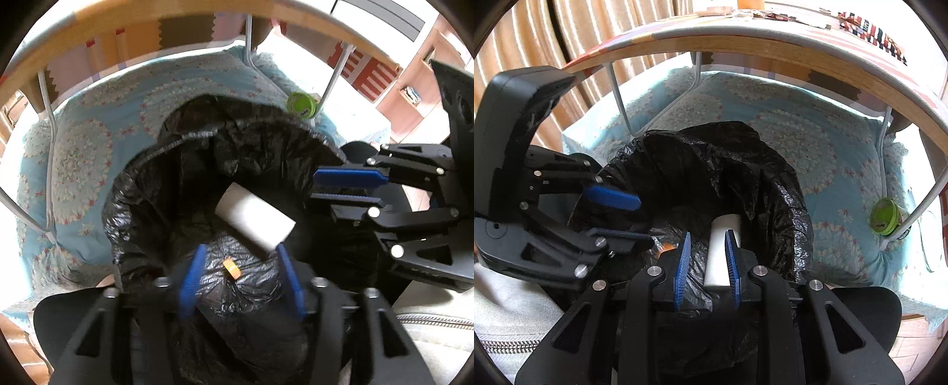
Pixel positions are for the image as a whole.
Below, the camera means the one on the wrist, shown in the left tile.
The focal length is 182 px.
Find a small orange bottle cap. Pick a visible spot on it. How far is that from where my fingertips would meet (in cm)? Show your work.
Where the fingertips would meet: at (242, 250), depth ~ 13.1 cm
Small orange bottle cap: at (231, 267), depth ~ 24.5 cm
Ahead = object depth - fingertip depth = 24.5 - 13.1 = 11.4 cm
Right of the fingertips ~ -1.4 cm
Down from the fingertips ~ 5.8 cm
Distance = sqrt(ahead**2 + right**2 + down**2) = sqrt(11.4**2 + (-1.4)**2 + 5.8**2) = 12.9 cm
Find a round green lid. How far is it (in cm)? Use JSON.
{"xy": [300, 103], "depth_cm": 37.8}
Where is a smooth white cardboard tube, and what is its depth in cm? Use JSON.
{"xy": [254, 220], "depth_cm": 25.7}
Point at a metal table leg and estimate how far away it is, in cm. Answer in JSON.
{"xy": [334, 77], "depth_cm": 27.5}
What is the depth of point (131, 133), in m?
0.28
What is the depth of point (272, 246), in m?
0.26
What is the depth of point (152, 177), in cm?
10.9
